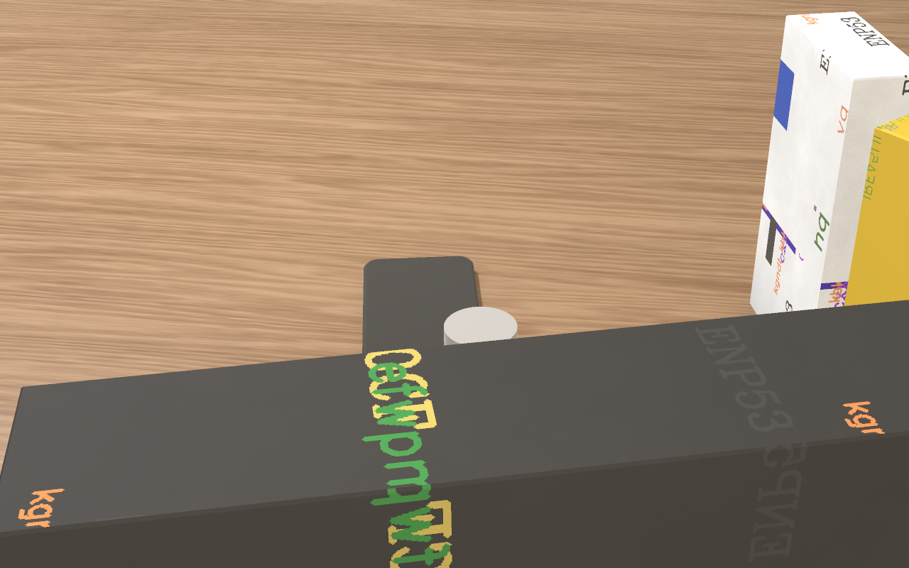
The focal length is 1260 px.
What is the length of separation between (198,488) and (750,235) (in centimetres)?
59.4

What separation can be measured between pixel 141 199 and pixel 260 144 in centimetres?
11.4

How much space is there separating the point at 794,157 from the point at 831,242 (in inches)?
2.31

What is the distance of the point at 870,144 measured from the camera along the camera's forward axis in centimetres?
60.2

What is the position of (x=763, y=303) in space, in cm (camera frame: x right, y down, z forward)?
(17.9, 1.1, 72.7)

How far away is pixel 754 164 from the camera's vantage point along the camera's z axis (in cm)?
91.5

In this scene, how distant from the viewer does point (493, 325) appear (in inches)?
20.10

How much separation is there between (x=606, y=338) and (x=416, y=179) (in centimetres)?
56.8

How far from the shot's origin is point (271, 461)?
0.988 feet

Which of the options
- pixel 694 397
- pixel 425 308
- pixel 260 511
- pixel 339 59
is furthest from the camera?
pixel 339 59

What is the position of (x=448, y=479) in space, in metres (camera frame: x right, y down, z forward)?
(-0.001, 0.046, 0.295)

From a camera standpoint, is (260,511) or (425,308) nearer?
(260,511)

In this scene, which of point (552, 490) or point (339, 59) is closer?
point (552, 490)

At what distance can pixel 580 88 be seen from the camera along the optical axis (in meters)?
1.042

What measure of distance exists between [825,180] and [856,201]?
0.72 inches

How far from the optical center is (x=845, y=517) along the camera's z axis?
319 millimetres

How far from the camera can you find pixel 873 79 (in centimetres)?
58.4

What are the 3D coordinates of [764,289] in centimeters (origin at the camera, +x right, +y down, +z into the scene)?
(17.9, 0.3, 72.4)

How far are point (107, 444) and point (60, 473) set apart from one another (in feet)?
0.046

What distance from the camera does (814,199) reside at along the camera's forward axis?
0.640 m

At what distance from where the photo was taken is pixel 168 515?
0.286 meters

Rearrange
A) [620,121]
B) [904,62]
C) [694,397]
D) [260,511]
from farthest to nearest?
[620,121]
[904,62]
[694,397]
[260,511]
